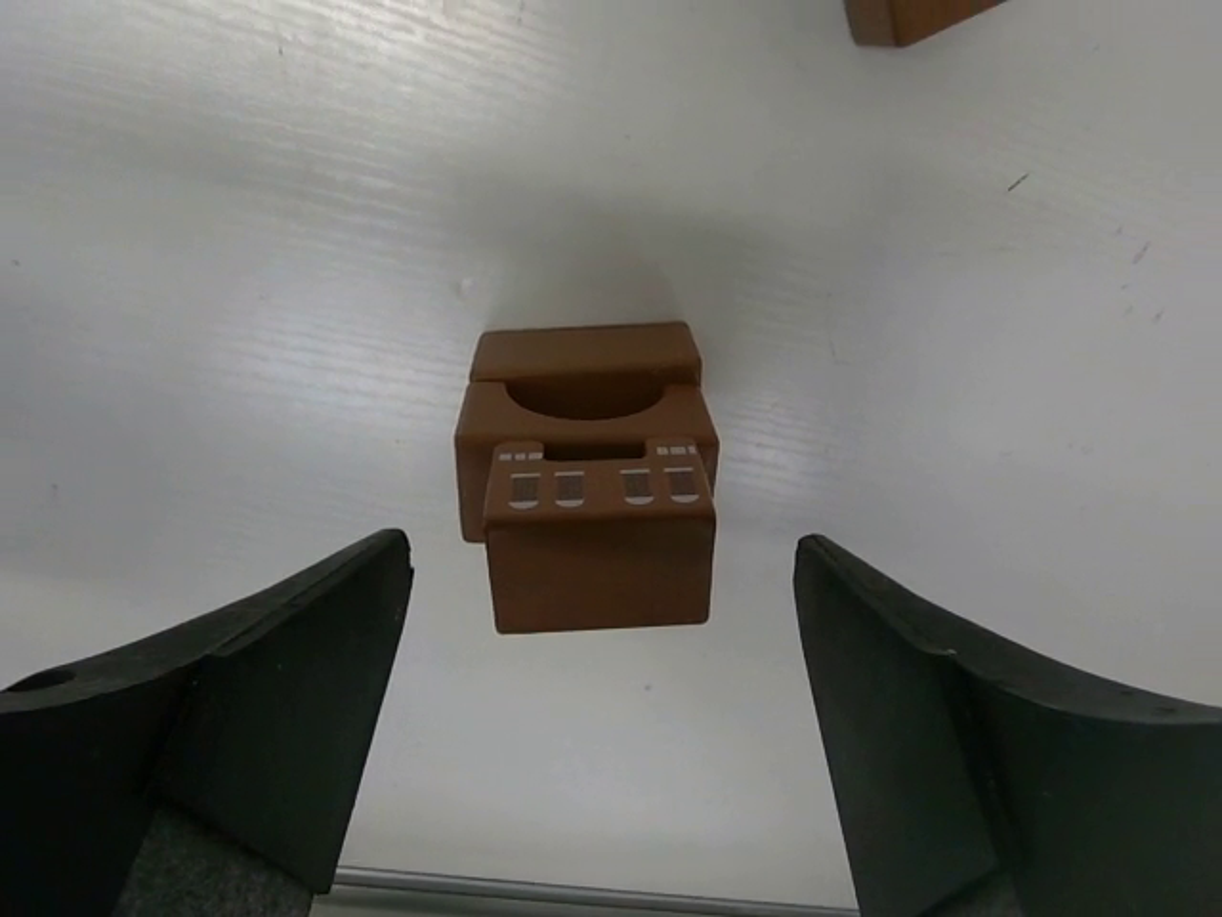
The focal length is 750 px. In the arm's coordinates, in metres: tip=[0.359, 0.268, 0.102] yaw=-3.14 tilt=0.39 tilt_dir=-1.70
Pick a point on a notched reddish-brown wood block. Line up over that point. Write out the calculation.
Notched reddish-brown wood block: pixel (905, 29)
Spot straight below the gripper: (598, 549)
Gap right in the picture ≈ 0.067 m
Gap up in the picture ≈ 0.093 m
Picture right, in the arm's axes = (cos(yaw), sin(yaw)) = (cos(-3.14), sin(-3.14)) = (-1.000, -0.002)
Picture up, in the arm's axes = (-sin(yaw), cos(yaw)) = (0.002, -1.000)
Move = gap right × picture right + gap up × picture up = 0.067 × (-1.000, -0.002) + 0.093 × (0.002, -1.000) = (-0.067, -0.093) m
Target = tip + move = (0.359, 0.268) + (-0.067, -0.093) = (0.292, 0.175) m
Distance to move = √((-0.067)² + (-0.093)²) = 0.115 m
Lined up before moving (within 0.02 m)? 0.115 ≥ 0.02, so no
